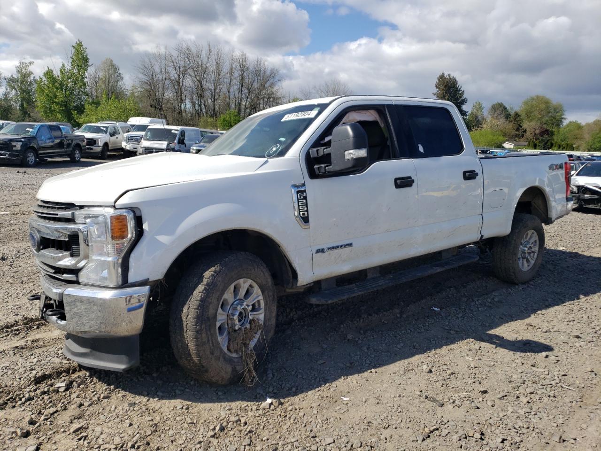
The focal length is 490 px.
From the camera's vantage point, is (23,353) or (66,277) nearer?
(66,277)

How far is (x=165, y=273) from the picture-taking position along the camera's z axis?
11.2 feet

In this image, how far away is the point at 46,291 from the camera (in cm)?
338

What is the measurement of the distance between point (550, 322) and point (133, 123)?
36321 millimetres

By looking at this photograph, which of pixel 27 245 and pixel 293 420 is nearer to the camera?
pixel 293 420

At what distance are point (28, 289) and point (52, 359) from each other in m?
1.94

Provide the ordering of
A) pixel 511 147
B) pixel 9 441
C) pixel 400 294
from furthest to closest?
pixel 511 147, pixel 400 294, pixel 9 441

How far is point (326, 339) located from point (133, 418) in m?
1.85

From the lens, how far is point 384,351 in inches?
168

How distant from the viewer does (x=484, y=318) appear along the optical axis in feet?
16.8

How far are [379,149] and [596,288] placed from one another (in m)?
3.67

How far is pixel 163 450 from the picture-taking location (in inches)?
114

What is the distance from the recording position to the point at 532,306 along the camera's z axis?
552 cm

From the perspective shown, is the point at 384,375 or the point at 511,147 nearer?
the point at 384,375

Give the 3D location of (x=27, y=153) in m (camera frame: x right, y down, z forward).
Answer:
(-11.24, -2.97, 20.33)

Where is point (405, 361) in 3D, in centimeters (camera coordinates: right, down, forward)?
(87, 113, 407)

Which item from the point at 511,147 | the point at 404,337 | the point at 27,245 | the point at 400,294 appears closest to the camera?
the point at 404,337

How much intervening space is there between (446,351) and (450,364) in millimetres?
249

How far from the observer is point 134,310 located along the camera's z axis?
3.12 metres

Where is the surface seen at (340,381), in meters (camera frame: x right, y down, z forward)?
(0.30, 1.18, 3.74)

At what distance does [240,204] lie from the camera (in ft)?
11.7

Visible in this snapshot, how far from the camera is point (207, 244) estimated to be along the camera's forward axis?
3760 mm

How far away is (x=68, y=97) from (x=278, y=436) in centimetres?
5373
